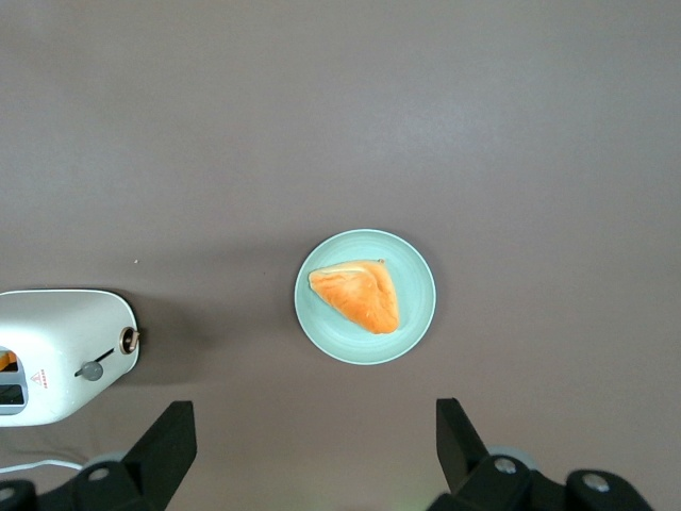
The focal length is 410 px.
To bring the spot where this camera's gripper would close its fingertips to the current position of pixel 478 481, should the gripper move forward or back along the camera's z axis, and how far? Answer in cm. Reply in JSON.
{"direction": "back", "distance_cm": 6.4}

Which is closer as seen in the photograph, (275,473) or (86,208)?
(86,208)

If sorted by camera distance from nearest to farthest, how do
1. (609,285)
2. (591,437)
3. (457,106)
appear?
(457,106) → (609,285) → (591,437)

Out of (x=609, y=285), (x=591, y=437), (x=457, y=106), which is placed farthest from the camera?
(x=591, y=437)

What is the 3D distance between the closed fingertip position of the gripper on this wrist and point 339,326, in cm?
45.2

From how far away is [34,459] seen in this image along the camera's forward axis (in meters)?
0.677

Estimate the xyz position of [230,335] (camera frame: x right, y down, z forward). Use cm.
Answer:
(-17.5, 12.2, 62.6)

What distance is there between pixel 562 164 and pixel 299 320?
429mm

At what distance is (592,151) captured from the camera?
0.561 meters

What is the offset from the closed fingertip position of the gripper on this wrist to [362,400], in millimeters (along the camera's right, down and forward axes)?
(36, 173, 485)

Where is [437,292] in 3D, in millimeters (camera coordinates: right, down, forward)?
(136, 53, 604)

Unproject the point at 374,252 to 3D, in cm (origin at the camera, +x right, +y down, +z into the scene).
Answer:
(4.1, -0.5, 58.7)

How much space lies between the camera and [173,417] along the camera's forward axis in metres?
0.130

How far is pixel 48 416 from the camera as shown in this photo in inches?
18.93

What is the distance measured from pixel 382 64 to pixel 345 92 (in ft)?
0.201

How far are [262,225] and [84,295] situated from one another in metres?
0.274

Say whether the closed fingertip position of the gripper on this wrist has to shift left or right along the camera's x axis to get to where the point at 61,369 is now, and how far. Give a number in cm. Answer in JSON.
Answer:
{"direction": "left", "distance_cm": 32.0}

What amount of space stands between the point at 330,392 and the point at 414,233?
0.278 meters

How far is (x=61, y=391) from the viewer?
0.475 metres

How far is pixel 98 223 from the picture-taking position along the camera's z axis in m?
0.600

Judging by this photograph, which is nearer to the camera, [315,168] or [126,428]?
[315,168]

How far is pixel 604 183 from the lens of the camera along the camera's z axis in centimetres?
56.9

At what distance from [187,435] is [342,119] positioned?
0.497 meters

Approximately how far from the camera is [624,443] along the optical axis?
2.100ft

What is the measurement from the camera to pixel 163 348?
0.633 m

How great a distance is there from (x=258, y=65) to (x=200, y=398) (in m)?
0.507

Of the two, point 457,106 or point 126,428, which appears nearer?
point 457,106
